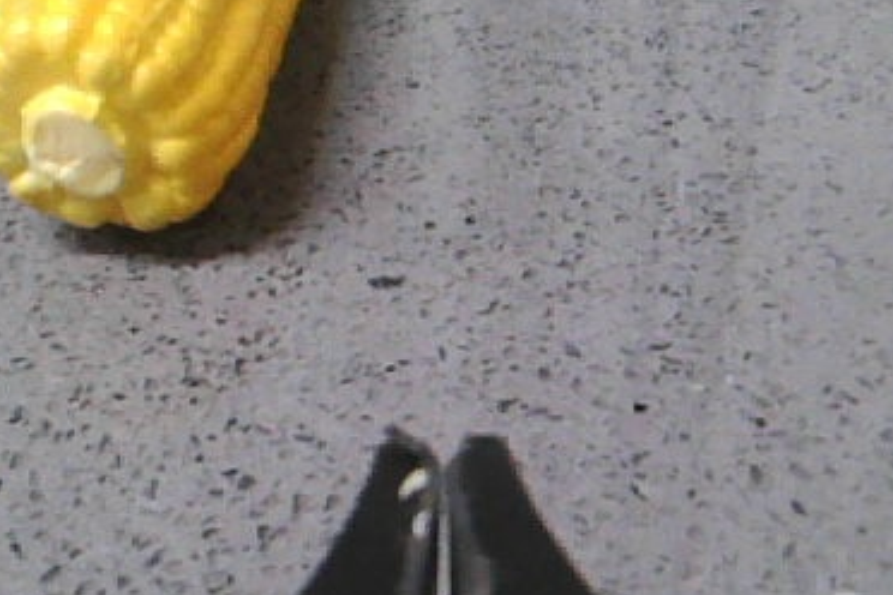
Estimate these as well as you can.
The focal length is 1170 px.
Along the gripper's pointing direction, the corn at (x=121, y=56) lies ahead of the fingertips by 8.5 centimetres.
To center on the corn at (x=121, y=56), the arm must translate left.
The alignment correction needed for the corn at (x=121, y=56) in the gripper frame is 5.0 centimetres left and 2.7 centimetres up.
